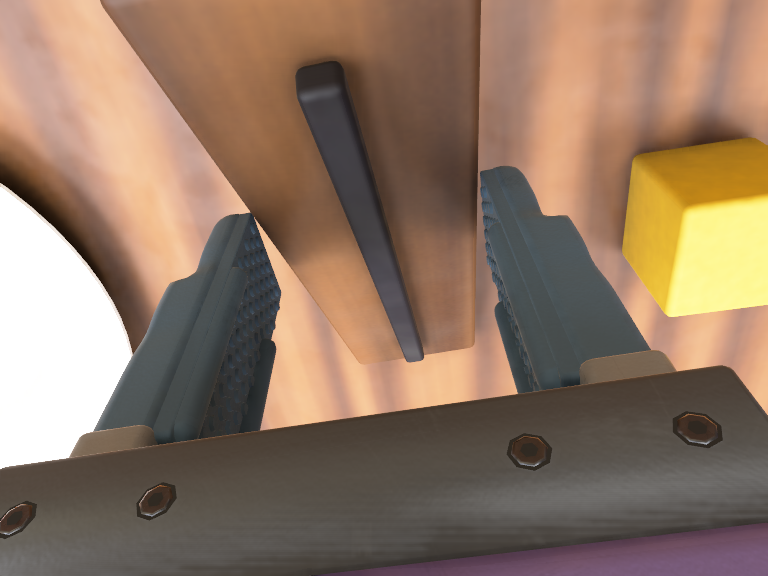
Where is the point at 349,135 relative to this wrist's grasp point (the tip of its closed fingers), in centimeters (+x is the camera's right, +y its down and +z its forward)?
(-0.4, -1.5, -4.7)

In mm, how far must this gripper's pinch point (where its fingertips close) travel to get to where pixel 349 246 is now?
13

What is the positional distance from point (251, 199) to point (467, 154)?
0.175ft

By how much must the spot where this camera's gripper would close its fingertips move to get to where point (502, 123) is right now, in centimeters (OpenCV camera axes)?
(5.0, -5.1, 6.7)

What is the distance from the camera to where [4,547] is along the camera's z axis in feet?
0.206

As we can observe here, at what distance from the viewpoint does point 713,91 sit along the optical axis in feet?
0.702

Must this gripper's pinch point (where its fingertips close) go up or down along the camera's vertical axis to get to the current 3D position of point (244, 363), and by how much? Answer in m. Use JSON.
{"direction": "down", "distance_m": 0.031}

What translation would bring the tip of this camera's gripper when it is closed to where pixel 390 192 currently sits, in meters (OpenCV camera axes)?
(0.004, -0.010, -0.013)

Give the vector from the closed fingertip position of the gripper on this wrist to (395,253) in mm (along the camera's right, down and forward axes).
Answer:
(6, 4, 10)

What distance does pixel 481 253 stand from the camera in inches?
10.05

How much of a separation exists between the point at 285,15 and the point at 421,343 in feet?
0.582

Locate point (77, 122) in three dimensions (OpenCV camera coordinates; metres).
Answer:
(-0.120, -0.065, 0.216)

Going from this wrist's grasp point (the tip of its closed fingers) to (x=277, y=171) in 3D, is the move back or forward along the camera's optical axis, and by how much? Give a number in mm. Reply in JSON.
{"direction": "back", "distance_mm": 27}

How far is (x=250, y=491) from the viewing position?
6.3cm

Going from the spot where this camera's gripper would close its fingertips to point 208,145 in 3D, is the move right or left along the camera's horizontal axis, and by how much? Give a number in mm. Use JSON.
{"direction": "left", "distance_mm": 34}

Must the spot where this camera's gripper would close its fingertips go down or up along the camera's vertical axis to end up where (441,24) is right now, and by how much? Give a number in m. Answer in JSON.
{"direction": "up", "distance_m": 0.031}

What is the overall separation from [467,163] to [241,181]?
5.4 cm

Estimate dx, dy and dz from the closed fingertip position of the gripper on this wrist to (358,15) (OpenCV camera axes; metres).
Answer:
(-0.001, -0.030, -0.062)

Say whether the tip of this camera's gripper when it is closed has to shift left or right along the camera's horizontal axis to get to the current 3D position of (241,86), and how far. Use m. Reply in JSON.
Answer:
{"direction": "left", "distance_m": 0.024}

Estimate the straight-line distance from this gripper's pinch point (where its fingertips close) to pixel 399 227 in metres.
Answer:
0.009
